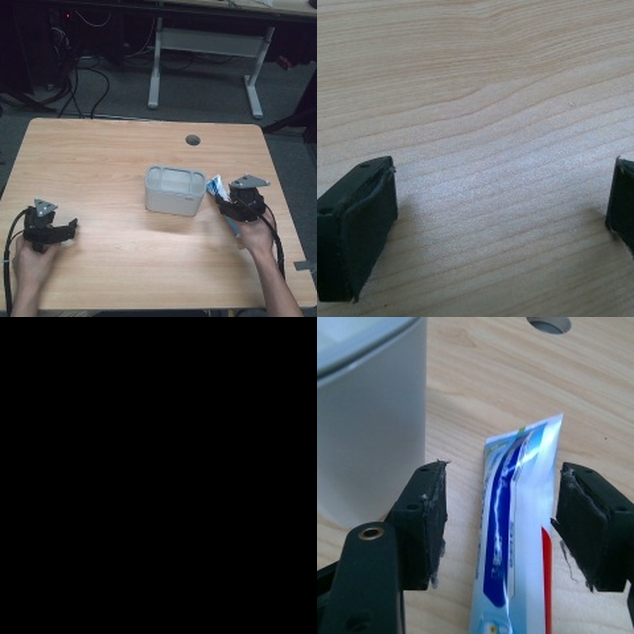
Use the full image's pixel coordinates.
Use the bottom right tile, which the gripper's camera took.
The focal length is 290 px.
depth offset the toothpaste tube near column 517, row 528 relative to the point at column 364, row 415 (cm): 4.6
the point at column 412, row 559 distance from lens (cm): 7.9
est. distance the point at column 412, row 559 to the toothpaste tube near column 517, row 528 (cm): 7.6
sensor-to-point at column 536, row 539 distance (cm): 14.9
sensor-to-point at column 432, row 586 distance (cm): 15.7
